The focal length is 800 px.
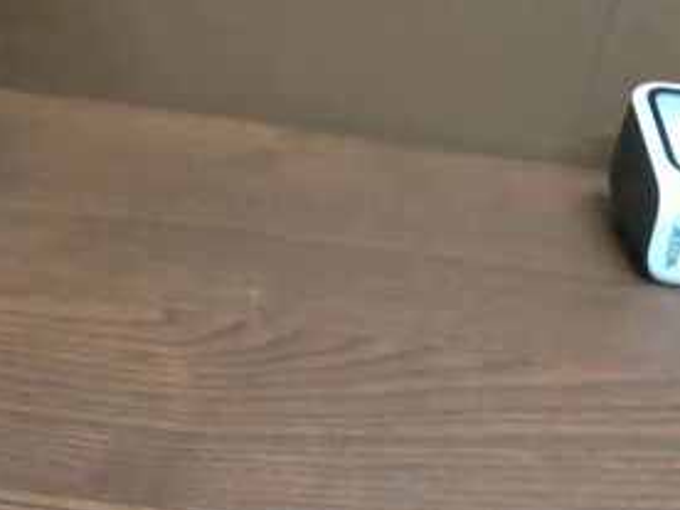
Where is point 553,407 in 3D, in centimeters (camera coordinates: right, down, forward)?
(10.0, 7.2, 37.7)

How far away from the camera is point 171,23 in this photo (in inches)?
23.77

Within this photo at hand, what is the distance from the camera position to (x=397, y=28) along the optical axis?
1.938 ft

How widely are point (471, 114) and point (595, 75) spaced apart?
0.313ft

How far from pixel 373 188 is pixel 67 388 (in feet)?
0.870

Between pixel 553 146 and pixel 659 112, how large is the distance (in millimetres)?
127

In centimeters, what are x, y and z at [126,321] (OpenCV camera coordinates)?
(-10.4, 3.2, 39.3)

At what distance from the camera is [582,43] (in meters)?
0.584

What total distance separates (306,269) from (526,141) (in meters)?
0.259

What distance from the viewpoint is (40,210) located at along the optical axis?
472 millimetres

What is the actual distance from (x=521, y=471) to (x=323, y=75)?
370mm

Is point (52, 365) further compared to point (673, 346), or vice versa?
point (673, 346)

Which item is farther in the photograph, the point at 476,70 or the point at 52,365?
the point at 476,70

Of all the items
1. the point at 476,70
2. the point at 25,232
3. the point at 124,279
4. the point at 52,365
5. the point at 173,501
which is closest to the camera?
the point at 173,501

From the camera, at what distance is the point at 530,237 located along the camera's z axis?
51.6 centimetres

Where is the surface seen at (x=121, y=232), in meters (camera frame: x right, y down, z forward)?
(-0.126, -0.013, 0.462)

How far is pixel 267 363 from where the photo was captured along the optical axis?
0.378 m

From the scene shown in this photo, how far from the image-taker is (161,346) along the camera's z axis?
380 millimetres

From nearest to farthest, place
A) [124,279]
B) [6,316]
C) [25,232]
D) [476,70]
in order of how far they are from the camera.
[6,316] < [124,279] < [25,232] < [476,70]

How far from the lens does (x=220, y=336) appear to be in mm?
392

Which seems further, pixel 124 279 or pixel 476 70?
pixel 476 70

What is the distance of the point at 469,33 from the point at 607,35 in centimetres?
10.0

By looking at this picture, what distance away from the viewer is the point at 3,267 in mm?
419
